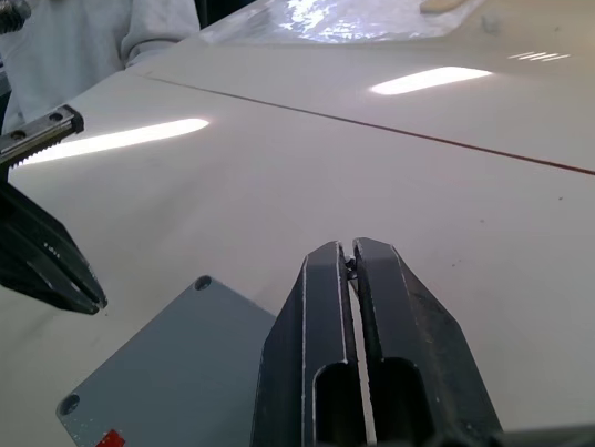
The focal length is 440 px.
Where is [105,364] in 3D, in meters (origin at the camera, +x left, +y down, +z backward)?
(0.065, 0.048, -0.148)

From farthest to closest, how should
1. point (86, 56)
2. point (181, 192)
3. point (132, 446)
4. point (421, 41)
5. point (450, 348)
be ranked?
point (86, 56) → point (421, 41) → point (181, 192) → point (132, 446) → point (450, 348)

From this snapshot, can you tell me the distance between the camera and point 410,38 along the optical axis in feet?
1.465

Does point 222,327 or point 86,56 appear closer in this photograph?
point 222,327

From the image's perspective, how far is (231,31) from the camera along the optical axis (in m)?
0.627

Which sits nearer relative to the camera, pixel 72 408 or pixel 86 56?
pixel 72 408

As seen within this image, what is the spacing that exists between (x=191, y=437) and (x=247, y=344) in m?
0.031

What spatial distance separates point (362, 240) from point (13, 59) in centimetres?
93.6

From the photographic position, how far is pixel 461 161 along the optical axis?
274 mm

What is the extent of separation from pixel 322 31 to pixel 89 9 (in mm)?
492

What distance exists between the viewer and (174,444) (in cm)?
12.1

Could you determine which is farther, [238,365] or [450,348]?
[238,365]

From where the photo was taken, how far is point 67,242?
0.599 feet

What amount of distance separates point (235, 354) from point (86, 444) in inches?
1.92

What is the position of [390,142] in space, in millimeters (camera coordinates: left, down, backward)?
(-67, -58, -311)

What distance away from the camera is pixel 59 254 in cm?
18.0

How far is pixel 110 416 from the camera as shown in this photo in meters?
0.133

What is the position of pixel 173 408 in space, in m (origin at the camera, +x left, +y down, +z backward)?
(0.037, 0.055, -0.130)

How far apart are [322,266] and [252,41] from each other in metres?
0.541

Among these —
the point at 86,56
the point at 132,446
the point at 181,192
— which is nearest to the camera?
the point at 132,446

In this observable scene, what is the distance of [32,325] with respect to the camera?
253 millimetres

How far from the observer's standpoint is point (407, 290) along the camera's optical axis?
0.073 metres

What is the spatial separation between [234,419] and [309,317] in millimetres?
68
